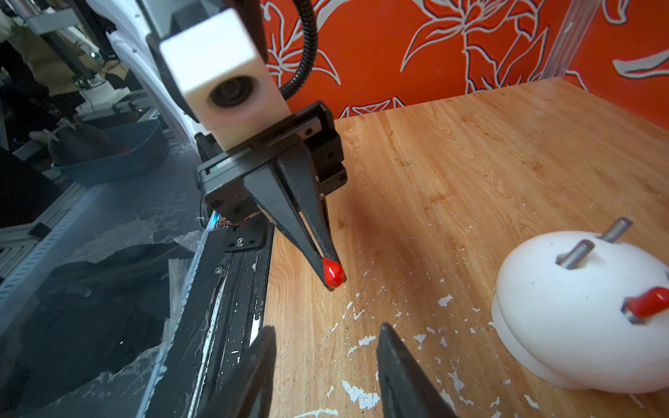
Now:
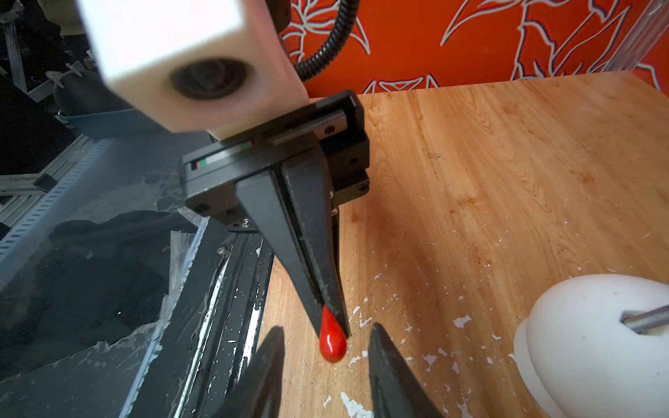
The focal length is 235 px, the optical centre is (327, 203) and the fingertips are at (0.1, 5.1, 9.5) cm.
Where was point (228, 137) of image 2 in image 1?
[232, 147]
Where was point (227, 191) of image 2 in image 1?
[236, 185]
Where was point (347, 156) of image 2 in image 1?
[326, 151]
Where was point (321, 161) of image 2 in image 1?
[306, 151]
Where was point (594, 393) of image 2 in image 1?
[548, 327]
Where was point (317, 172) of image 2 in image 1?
[304, 158]
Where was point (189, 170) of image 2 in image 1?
[204, 175]
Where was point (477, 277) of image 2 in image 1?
[454, 260]
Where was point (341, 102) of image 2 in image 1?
[315, 110]
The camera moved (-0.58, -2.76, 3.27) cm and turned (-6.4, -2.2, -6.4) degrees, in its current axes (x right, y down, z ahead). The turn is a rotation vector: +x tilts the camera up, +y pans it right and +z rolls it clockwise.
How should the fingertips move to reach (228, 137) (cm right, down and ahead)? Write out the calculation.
Match in image 1: (232, 147)
Lens distortion: small
Corrected for the turn = (232, 147) rotated by (6.4, 2.2, 6.4) degrees = (248, 109)
Parallax in y = 109 - 137 = -28 px
Pixels from centre = 109 - 203 = -94 px
Depth = (focal length × move down - pixels from centre × move ahead) / parallax = (235 × (-2.76) - (-94) × 3.27) / (-28) = (-648.6 - (-307.38)) / (-28) = -341.22 / (-28) = 12.2 cm
Right of the camera ≈ -5.2 cm
Down from the camera ≈ -3.2 cm
Offset = (right, down, depth) - fingertips = (-5.2, -3.2, 12.2) - (0.1, 5.1, 9.5) = (-5.3, -8.3, 2.7) cm
Would closing now pinch that exact spot? no
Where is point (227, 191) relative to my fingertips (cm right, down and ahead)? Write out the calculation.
Match in image 1: (236, 185)
Lens distortion: small
Corrected for the turn = (236, 185) rotated by (6.4, 2.2, 6.4) degrees = (249, 149)
Parallax in y = 149 - 191 = -42 px
Pixels from centre = 149 - 203 = -54 px
Depth = (focal length × move down - pixels from centre × move ahead) / parallax = (235 × (-2.76) - (-54) × 3.27) / (-42) = (-648.6 - (-176.58)) / (-42) = -472.02 / (-42) = 11.2 cm
Right of the camera = (x - centre x) × depth / focal length = (227 - 327) × 11.2 / 235 = -4.8 cm
Down from the camera = (y - centre y) × depth / focal length = (191 - 203) × 11.2 / 235 = -0.6 cm
Offset = (right, down, depth) - fingertips = (-4.8, -0.6, 11.2) - (0.1, 5.1, 9.5) = (-4.9, -5.7, 1.7) cm
Would closing now pinch that exact spot? no
